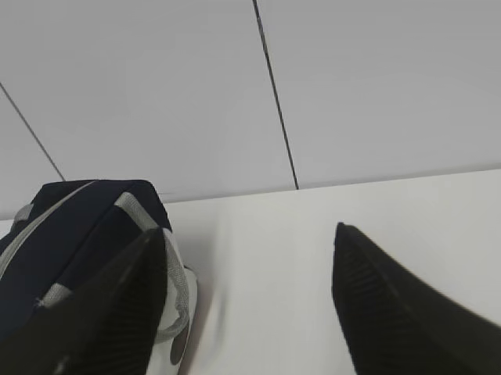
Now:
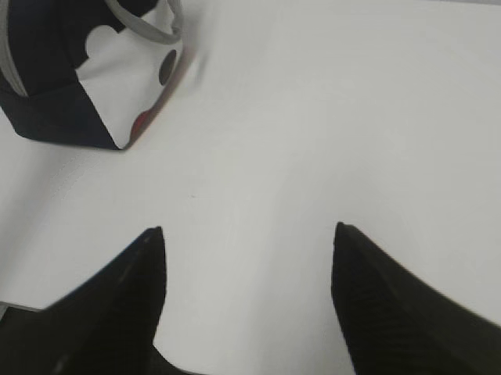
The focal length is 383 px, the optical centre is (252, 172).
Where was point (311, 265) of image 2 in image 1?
out of view
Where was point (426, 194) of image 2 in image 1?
out of view
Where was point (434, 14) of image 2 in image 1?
[460, 208]
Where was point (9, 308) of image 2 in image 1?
out of view
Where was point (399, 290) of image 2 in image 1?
on the gripper
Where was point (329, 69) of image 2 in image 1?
hidden
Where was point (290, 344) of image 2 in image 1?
out of view
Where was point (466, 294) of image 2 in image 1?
out of view
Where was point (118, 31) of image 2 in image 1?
hidden
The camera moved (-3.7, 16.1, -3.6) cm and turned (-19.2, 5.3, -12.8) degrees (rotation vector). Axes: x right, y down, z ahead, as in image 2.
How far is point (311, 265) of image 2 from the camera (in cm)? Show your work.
In image 1: out of view, so can't triangulate
Depth ~ 36.6 cm
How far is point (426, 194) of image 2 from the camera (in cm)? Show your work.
In image 1: out of view, so can't triangulate
Depth ~ 40.3 cm
